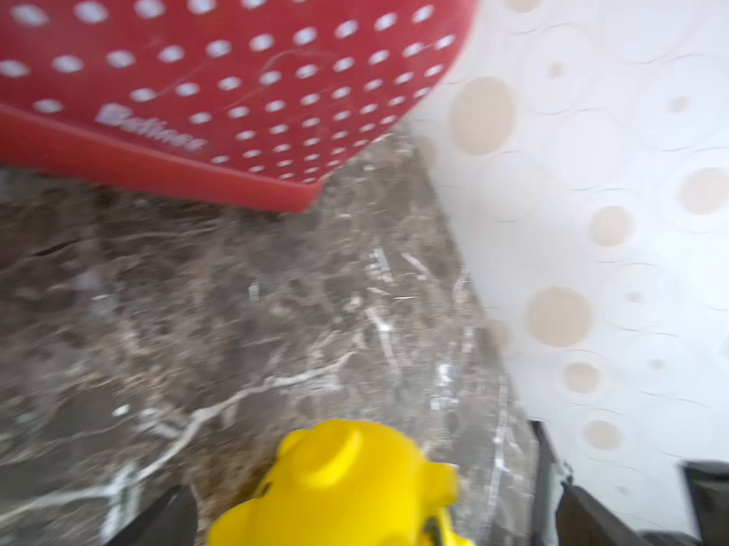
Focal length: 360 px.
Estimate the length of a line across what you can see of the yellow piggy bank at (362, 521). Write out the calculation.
Real size ≈ 12.1 cm
Opposite edges: (217, 521), (450, 521)
Apparent size = 450 - 217 = 233 px
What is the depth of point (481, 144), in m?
0.593
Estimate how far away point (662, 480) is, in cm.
63.6
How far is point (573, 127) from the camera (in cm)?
53.1
